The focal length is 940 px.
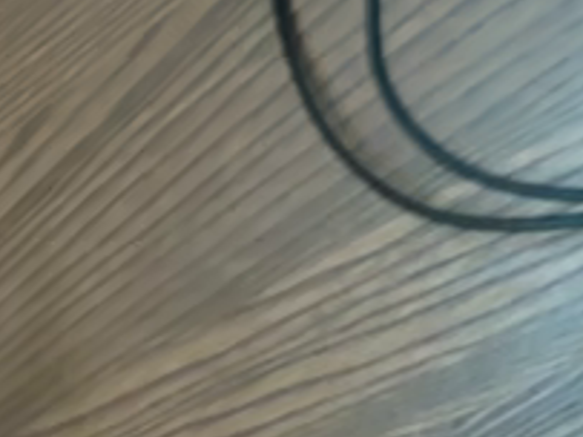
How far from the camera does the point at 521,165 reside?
310mm

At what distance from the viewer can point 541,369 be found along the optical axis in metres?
0.303

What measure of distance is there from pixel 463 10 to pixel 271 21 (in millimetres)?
75

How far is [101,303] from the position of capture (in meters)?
0.392

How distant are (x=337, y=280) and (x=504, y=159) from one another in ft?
0.243

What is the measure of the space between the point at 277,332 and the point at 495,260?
0.290ft

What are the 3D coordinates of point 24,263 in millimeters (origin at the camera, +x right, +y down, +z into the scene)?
(-117, 20, 414)

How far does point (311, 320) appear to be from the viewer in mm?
345

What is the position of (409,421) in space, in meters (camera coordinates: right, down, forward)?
(0.042, 0.072, 0.324)

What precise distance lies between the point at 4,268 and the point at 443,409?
0.212 meters

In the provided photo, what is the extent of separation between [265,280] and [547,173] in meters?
0.112

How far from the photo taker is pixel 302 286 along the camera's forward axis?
347 mm

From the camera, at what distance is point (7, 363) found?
41.6 centimetres

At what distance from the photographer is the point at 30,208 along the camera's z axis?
1.356 feet

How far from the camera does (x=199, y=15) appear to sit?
0.375m

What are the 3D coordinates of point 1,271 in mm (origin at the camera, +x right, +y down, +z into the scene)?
(-129, 24, 420)

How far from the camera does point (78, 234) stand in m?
0.399
